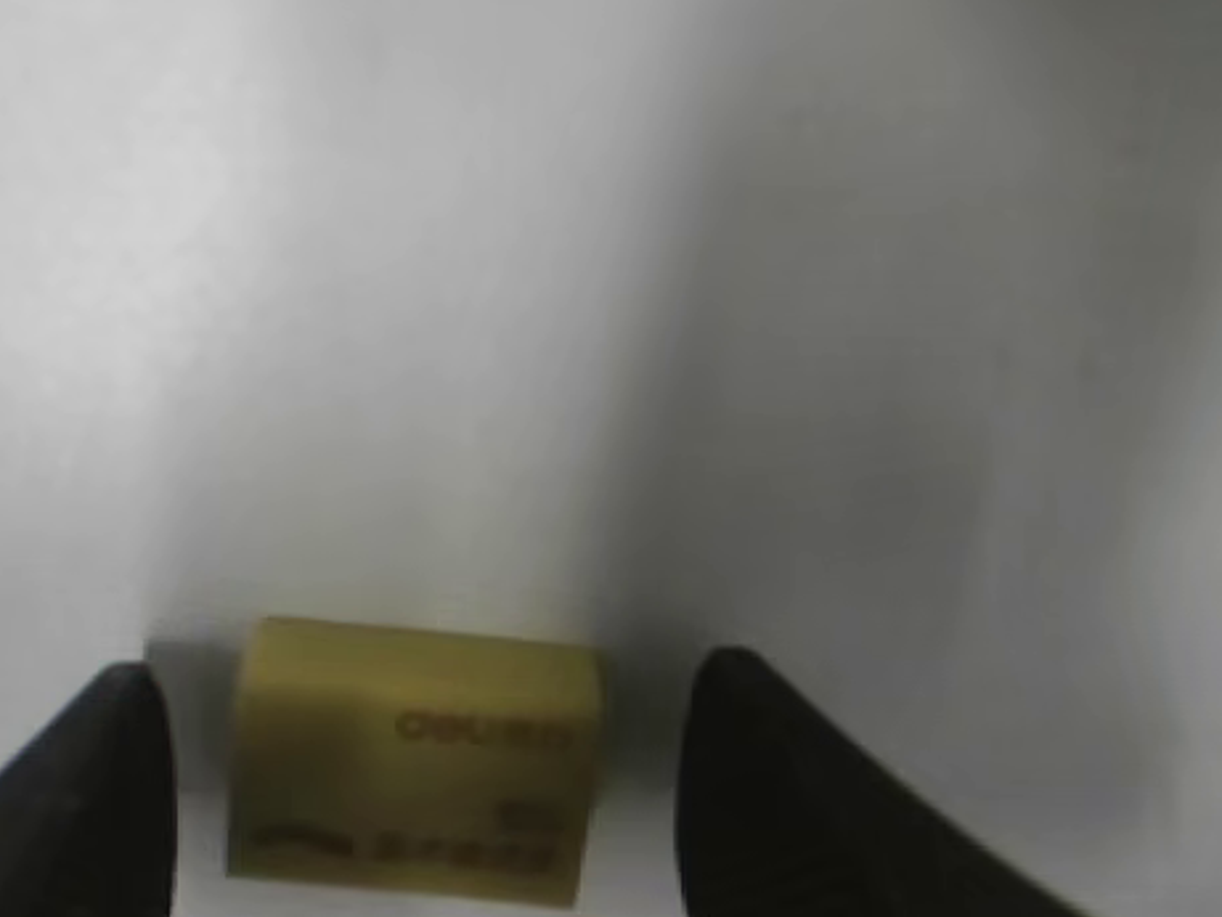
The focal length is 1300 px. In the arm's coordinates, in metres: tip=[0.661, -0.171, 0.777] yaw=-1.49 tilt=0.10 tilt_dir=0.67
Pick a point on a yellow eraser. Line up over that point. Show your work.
Yellow eraser: pixel (417, 759)
Going straight down, the gripper lands at: (430, 755)
Error right in the picture: about 0.000 m
Error up in the picture: about 0.007 m
Picture right, in the arm's axes = (cos(yaw), sin(yaw)) = (cos(-1.49), sin(-1.49)) = (0.081, -0.997)
Picture up, in the arm's axes = (-sin(yaw), cos(yaw)) = (0.997, 0.081)
Move = error right * picture right + error up * picture up = 0.000 * (0.081, -0.997) + 0.007 * (0.997, 0.081) = (0.007, 0.001) m
New position = tip + move = (0.661, -0.171) + (0.007, 0.001) = (0.668, -0.170) m
Length of the move = sqrt(0.007^2 + 0.001^2) = 0.007 m
Lined up to begin with (within 0.02 m)? 0.007 < 0.02, so yes
